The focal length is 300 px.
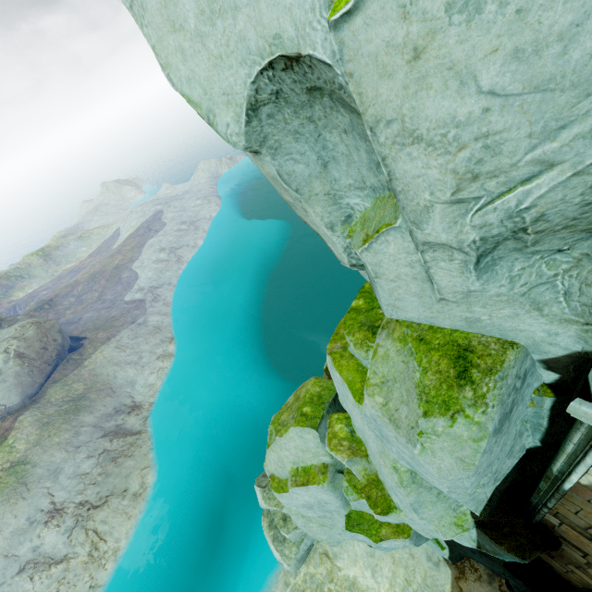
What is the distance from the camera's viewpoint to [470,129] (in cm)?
150

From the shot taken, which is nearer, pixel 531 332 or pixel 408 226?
pixel 408 226

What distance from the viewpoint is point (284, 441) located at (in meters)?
10.2

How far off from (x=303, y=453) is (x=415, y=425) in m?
7.59

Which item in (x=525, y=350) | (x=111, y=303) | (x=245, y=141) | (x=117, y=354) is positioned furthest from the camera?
(x=111, y=303)

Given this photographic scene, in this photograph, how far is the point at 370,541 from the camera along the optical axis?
33.0 feet

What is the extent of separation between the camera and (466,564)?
421 inches

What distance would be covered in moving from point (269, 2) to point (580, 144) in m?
1.86

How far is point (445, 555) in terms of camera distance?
10438 millimetres

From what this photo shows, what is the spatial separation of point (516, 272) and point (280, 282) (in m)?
37.6

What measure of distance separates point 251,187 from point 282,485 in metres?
64.1

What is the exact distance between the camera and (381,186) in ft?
9.48

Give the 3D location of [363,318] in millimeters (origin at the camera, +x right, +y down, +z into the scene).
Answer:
(1236, 412, 5383)

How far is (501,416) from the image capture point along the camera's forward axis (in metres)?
3.29

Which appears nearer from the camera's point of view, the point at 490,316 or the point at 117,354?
the point at 490,316

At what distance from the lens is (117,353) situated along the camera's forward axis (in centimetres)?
2855

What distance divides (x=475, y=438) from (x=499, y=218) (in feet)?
8.35

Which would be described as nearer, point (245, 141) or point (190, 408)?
point (245, 141)

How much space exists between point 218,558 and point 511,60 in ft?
84.9

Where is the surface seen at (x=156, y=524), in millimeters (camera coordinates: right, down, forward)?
(-9178, 15033, 19516)

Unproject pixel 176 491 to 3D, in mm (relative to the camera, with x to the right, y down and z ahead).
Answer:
(-8385, 13694, 20719)

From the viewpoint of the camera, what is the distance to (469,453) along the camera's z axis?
331cm

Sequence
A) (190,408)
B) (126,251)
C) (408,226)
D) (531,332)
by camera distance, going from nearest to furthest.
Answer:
(408,226), (531,332), (190,408), (126,251)
